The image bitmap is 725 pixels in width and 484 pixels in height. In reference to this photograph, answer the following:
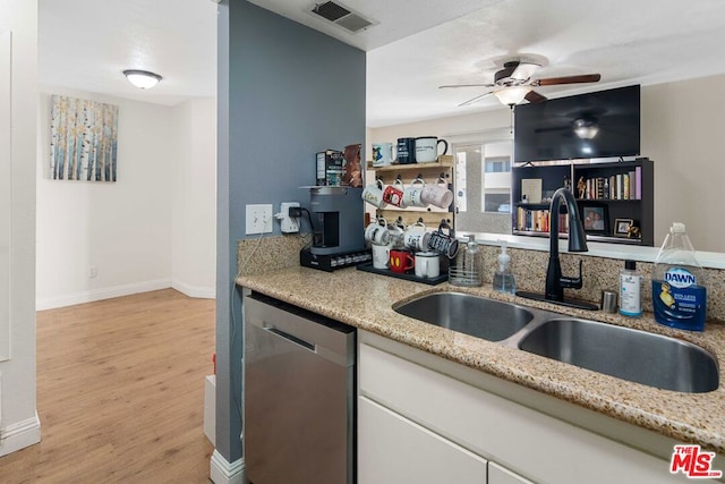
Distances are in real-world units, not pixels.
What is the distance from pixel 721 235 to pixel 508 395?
4230 mm

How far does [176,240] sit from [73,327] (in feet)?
5.50

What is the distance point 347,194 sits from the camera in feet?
5.82

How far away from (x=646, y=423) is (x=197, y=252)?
4699 millimetres

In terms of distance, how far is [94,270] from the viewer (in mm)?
4344

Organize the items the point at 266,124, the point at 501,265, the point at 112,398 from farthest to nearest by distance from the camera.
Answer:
the point at 112,398, the point at 266,124, the point at 501,265

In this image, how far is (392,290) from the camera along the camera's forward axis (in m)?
1.36

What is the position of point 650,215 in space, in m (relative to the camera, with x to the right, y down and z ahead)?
(2.88, -0.26, 3.82)

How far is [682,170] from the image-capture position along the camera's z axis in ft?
12.6

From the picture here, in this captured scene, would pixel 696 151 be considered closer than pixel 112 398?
No

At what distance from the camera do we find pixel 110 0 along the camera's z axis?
2215mm

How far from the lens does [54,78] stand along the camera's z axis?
3.75m

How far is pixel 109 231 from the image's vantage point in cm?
446

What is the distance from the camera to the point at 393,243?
170 cm

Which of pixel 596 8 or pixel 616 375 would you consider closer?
pixel 616 375

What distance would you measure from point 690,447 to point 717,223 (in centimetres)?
426

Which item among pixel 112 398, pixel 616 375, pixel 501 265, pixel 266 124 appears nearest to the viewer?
pixel 616 375

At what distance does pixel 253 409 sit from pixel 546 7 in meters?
2.73

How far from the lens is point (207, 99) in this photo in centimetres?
446

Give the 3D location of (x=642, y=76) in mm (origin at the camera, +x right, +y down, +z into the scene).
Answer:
(2732, -1612, 3723)

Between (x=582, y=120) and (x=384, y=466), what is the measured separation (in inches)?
167

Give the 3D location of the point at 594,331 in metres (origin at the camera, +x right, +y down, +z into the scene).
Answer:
(0.66, 0.25, 1.08)

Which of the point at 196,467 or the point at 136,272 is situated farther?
the point at 136,272
